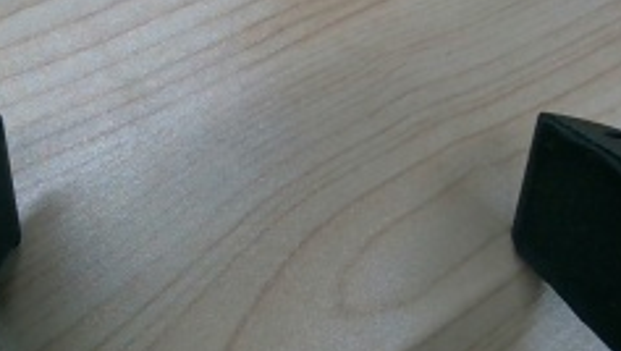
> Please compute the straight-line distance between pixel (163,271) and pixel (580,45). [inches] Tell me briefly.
About 3.8 inches, straight-line.
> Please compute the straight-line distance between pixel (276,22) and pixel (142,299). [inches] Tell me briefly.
About 2.4 inches, straight-line.
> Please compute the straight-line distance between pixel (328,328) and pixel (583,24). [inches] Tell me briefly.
About 3.3 inches, straight-line.
